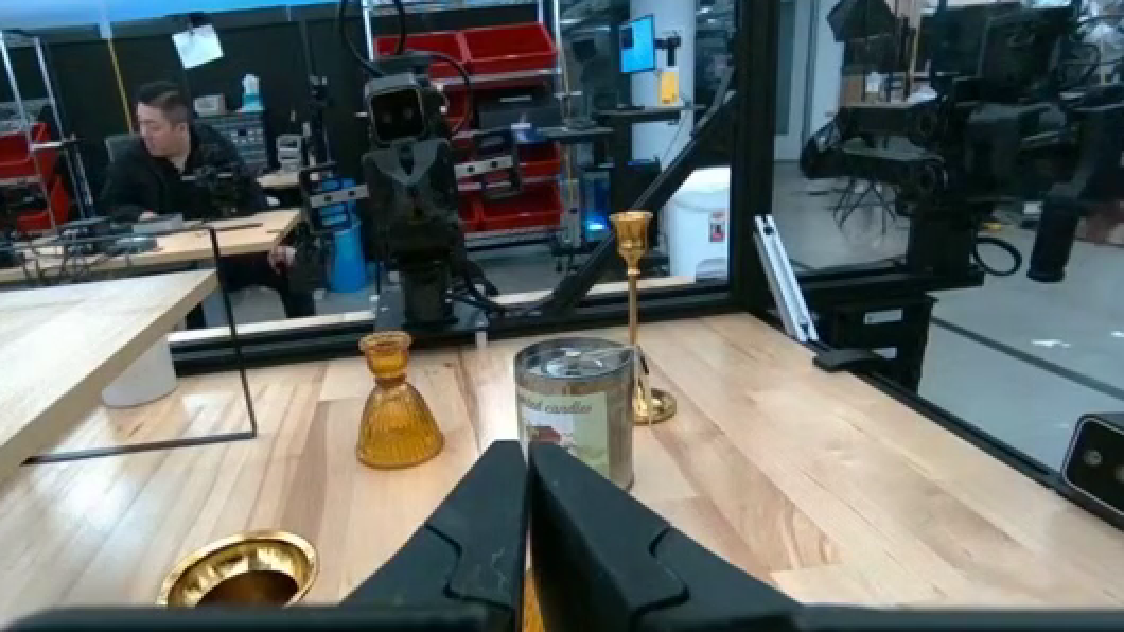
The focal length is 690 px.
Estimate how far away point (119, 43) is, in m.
4.346
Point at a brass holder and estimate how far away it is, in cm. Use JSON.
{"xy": [654, 401], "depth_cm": 56.1}
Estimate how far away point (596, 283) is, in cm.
82.2
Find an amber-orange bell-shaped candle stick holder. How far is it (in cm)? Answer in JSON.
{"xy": [399, 429], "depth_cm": 51.1}
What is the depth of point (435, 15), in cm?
436.8
